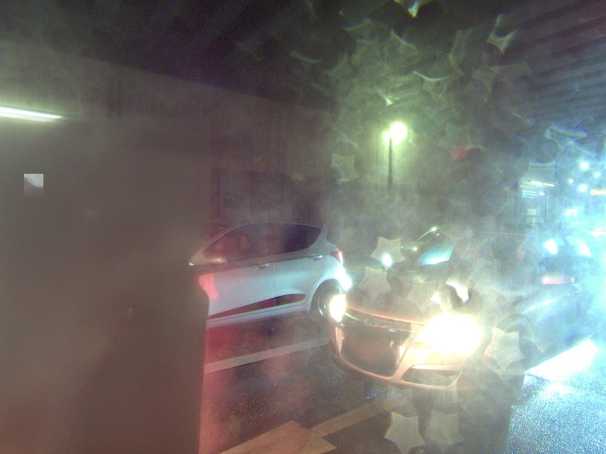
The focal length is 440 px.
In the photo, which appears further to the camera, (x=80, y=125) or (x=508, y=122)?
(x=508, y=122)

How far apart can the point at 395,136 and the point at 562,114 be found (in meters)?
6.22

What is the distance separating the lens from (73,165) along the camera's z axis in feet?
32.6

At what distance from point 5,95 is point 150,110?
9.30 feet

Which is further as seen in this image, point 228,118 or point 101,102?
point 228,118

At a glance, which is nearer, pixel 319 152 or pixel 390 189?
pixel 319 152

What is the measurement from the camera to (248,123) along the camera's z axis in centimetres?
1261

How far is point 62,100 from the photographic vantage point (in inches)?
388

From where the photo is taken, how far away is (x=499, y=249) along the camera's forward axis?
20.1ft

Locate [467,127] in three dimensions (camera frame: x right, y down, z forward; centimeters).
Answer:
(720, -419, 1864)

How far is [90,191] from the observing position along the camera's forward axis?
404 inches

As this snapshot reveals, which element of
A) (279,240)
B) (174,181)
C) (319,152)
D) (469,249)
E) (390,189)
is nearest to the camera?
(469,249)

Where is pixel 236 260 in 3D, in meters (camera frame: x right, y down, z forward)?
(-0.81, 0.39, 5.54)

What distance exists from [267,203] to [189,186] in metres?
2.44

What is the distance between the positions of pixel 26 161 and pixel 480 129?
57.3 ft

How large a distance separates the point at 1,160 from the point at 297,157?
738 cm

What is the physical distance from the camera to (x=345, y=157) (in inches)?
588

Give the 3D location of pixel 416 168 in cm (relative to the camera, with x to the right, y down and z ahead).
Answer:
(458, -228, 1736)

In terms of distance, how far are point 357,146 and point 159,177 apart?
7024mm

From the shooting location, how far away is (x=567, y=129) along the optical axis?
18354 millimetres

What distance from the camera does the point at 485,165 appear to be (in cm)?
2067

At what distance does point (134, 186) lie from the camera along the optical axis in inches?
426

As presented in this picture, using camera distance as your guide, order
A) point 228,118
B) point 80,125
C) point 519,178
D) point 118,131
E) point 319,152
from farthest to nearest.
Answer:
point 519,178 → point 319,152 → point 228,118 → point 118,131 → point 80,125
